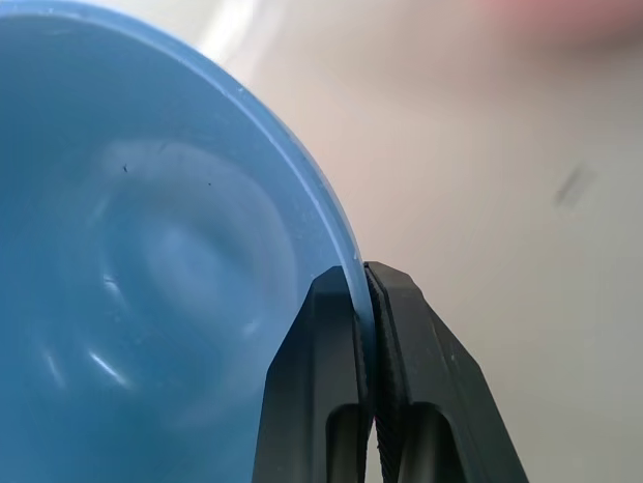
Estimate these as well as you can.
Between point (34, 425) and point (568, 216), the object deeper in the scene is point (568, 216).
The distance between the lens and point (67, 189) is 130 mm.
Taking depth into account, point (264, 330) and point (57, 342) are 79 mm apart.
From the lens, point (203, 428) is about 135 mm away.
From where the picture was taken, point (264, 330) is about 128 mm away.
